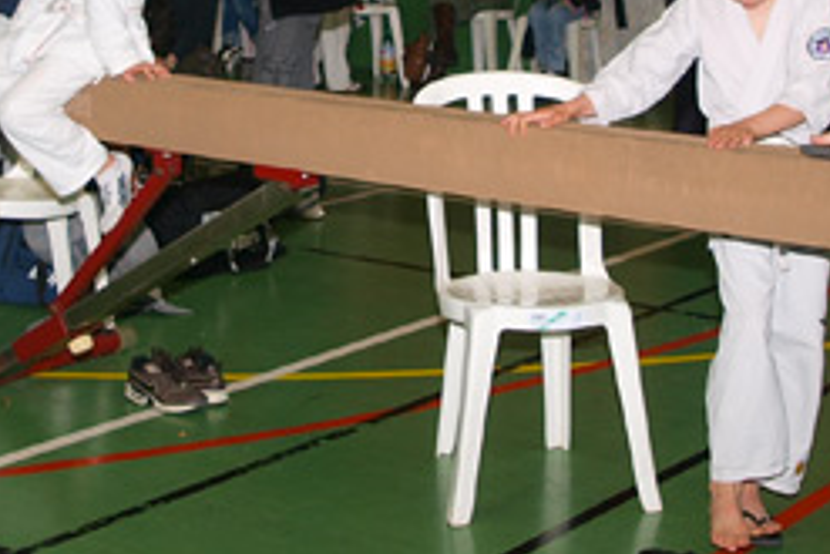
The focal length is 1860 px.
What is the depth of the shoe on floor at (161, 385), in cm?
482.0
